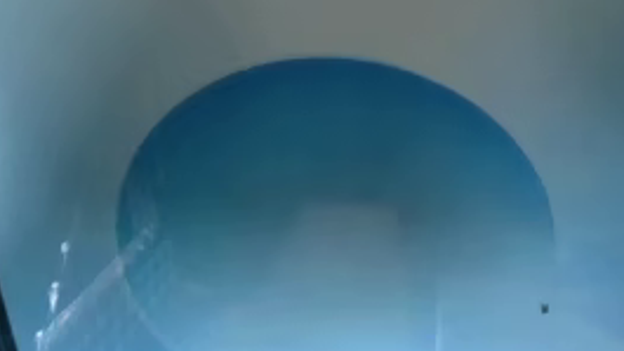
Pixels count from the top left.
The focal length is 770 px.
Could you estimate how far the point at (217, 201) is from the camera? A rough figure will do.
8 cm

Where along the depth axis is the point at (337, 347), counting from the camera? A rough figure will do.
8 cm

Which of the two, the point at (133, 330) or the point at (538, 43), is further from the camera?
the point at (133, 330)

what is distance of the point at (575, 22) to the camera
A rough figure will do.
6 cm

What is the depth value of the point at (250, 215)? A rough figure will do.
8 cm

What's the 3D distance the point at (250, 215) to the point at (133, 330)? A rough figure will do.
2 cm

